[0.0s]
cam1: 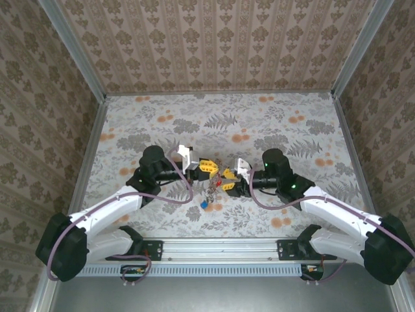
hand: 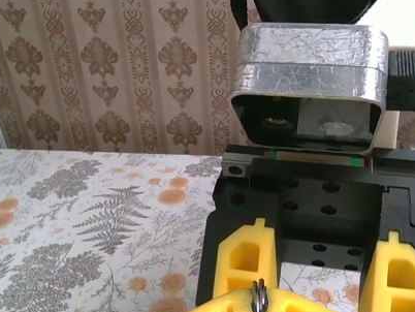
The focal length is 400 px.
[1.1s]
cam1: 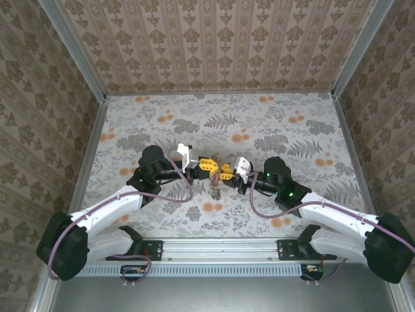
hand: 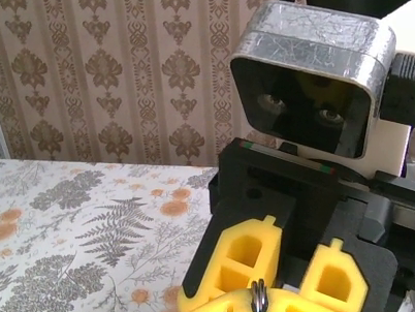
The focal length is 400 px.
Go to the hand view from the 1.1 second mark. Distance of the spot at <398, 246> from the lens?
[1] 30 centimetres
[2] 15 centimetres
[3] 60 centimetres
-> 2
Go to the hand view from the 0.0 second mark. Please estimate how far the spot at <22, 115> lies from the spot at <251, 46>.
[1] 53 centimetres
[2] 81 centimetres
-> 2
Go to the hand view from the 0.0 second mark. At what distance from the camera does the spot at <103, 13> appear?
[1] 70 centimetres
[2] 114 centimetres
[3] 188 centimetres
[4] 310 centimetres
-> 1
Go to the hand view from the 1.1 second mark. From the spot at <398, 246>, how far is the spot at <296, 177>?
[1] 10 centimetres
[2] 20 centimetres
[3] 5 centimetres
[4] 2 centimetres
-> 3
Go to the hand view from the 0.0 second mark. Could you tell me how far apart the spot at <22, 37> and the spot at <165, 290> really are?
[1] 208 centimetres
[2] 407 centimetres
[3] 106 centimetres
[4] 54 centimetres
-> 4
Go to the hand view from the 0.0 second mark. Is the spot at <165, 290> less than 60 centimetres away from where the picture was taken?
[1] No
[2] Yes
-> 2
